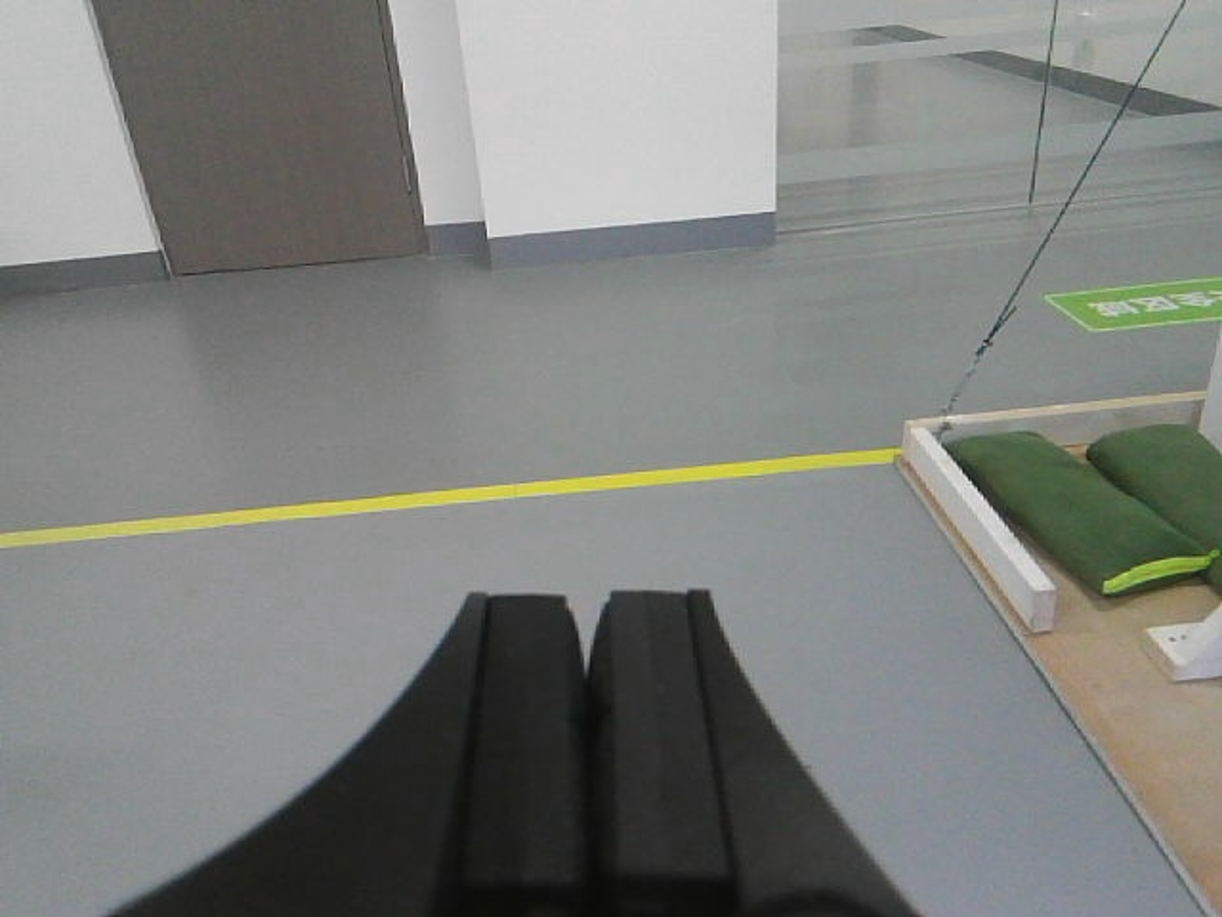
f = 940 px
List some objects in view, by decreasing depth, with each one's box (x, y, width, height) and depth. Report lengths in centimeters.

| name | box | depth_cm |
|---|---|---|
| gray door | [94, 0, 330, 273] | 312.6 |
| green fabric bag | [1088, 424, 134, 168] | 155.0 |
| green fabric bag | [947, 432, 265, 164] | 139.0 |
| wooden board | [1020, 548, 202, 363] | 116.7 |

